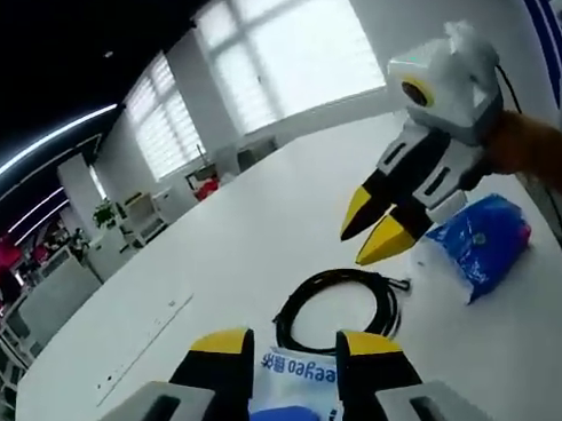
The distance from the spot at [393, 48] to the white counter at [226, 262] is 2036 millimeters.
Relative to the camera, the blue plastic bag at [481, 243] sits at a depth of 176 millimeters.
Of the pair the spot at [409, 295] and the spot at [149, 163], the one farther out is the spot at [149, 163].
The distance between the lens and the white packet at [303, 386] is 168 millimeters.
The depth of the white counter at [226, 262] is 470 millimeters.
